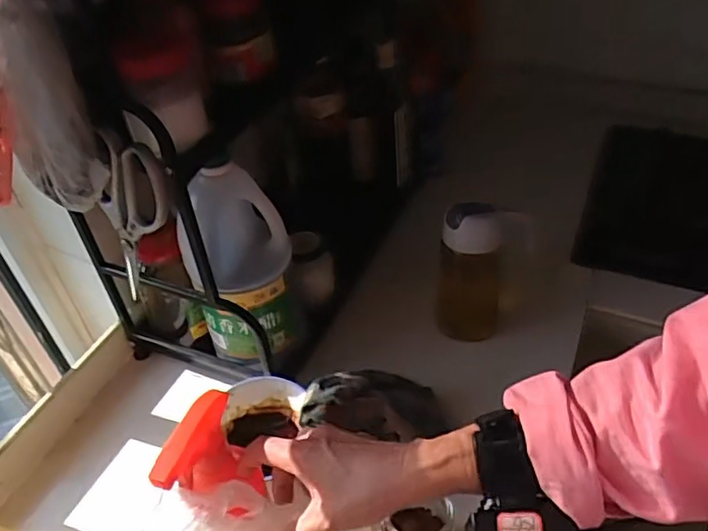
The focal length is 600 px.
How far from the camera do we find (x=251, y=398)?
70.2cm

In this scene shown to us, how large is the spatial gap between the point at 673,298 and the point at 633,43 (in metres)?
0.52

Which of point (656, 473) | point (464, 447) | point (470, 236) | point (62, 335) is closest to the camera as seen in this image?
point (656, 473)

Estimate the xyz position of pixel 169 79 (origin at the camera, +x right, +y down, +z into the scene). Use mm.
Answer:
(-160, -161, 518)

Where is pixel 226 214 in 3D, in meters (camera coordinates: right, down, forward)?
(-0.137, -0.055, 0.645)

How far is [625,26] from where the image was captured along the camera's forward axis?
1093 millimetres

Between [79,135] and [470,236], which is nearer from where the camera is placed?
[79,135]

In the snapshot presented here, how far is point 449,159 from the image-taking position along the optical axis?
1.10 meters

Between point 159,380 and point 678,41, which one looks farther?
point 678,41

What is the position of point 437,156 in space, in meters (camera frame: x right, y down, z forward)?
(0.150, -0.198, 1.080)

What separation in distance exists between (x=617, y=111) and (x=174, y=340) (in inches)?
38.78

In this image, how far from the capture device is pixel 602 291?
0.87 meters

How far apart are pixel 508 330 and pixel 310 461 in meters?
0.46

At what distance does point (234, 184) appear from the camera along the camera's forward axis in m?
0.62

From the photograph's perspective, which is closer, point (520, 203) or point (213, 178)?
point (213, 178)

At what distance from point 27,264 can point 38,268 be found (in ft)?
0.05

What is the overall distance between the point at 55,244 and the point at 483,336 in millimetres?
576

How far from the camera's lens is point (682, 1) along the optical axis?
1043 mm

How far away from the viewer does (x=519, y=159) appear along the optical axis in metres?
1.27

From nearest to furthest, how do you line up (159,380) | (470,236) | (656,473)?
(656,473)
(470,236)
(159,380)

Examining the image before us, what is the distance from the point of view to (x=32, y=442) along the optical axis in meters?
0.70

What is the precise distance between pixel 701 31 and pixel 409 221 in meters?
0.63

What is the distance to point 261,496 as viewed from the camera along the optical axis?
47.7 centimetres
